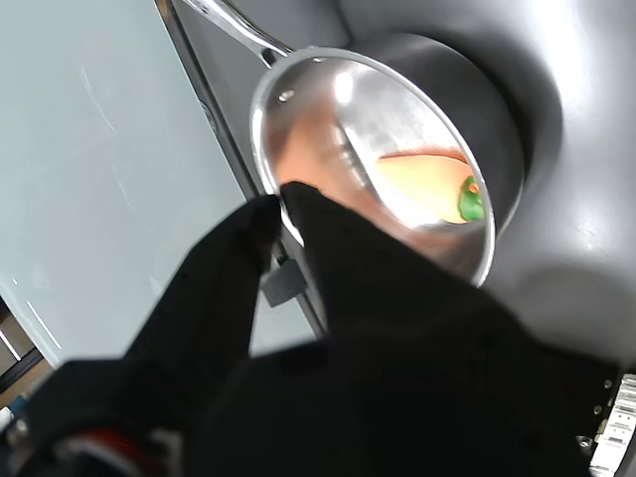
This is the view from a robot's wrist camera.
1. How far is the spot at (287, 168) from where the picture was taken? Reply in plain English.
Relative to the camera, the spot at (287, 168) sits at a depth of 15.1 in.
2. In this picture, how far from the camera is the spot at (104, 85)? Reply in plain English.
The spot at (104, 85) sits 19.3 in from the camera.
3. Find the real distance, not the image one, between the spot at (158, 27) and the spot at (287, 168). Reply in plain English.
From the spot at (158, 27) to the spot at (287, 168) it is 12.9 in.
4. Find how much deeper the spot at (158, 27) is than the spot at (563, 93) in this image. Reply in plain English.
The range offset of the spot at (158, 27) beyond the spot at (563, 93) is 10.8 in.
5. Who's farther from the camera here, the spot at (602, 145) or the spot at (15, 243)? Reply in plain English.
Ranking the spot at (602, 145) and the spot at (15, 243) by depth, the farther comes out as the spot at (15, 243).
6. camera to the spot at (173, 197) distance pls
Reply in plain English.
As far as I can tell, the spot at (173, 197) is 22.2 in from the camera.
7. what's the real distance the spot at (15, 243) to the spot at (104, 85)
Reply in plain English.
The 3D distance between the spot at (15, 243) and the spot at (104, 85) comes to 9.7 in.
